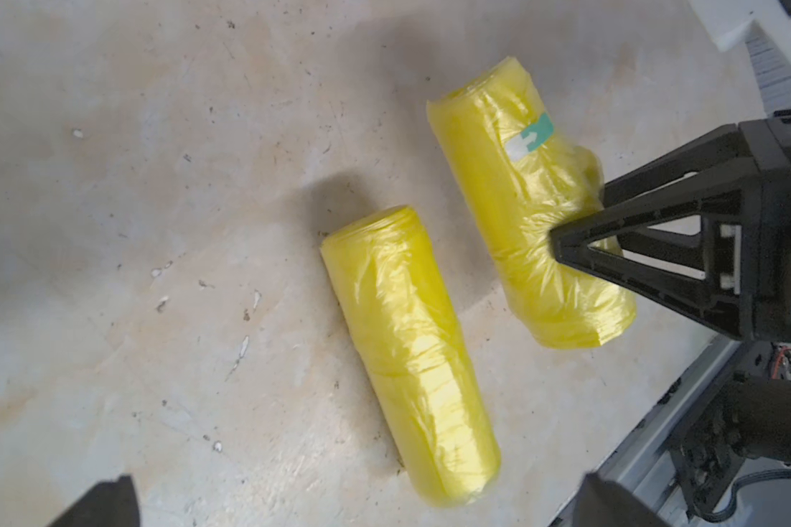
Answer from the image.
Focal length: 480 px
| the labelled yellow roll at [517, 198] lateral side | right |
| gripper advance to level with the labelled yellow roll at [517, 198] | 14.3 centimetres |
